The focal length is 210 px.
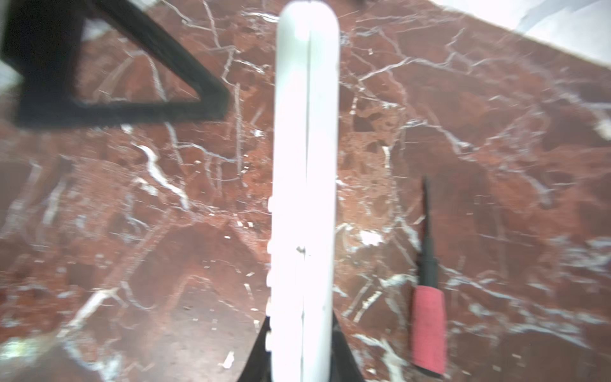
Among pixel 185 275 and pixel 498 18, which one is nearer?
pixel 185 275

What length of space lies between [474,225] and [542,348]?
0.310 feet

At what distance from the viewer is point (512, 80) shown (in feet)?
0.899

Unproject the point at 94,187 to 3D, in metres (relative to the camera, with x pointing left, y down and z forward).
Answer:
(0.239, -0.006, 0.254)

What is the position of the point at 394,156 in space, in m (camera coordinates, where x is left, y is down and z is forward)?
(-0.109, -0.038, 0.242)

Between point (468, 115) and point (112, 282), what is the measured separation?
0.422 m

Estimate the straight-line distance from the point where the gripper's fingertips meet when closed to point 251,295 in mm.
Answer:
114

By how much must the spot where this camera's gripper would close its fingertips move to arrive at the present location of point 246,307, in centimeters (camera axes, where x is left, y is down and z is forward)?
(4.4, 4.5, 9.7)

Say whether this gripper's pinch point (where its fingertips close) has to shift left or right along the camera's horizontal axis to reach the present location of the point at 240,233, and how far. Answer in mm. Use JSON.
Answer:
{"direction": "left", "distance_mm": 57}

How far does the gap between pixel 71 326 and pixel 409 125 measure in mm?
393

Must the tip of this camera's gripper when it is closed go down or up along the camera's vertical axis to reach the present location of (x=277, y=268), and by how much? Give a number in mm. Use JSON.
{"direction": "up", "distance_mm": 29}

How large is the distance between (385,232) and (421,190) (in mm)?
60

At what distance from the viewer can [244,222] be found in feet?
0.733

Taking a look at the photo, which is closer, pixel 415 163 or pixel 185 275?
pixel 185 275

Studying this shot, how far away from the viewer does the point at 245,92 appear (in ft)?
0.977

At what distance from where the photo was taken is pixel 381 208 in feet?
0.720

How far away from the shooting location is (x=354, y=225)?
0.702 ft

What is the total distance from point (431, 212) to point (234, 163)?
0.715 ft

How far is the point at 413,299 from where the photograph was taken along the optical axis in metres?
0.186

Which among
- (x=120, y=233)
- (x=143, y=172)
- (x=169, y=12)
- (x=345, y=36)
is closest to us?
(x=120, y=233)

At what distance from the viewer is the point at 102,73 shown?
337 millimetres

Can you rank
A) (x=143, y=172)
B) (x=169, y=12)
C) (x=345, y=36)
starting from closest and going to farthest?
(x=143, y=172) → (x=345, y=36) → (x=169, y=12)

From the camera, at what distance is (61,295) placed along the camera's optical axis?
20.7 centimetres

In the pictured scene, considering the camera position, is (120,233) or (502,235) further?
(120,233)

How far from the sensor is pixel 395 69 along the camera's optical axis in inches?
11.66

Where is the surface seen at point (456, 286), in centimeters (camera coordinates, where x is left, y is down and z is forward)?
(-13.9, 7.7, 18.8)
